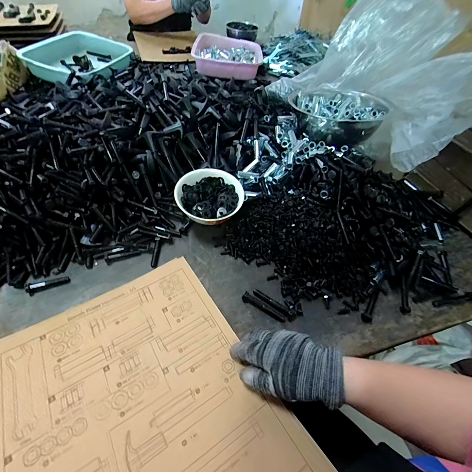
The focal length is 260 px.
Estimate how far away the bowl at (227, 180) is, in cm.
53.6
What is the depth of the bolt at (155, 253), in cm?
49.0
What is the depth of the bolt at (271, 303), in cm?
43.8
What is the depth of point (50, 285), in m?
0.43
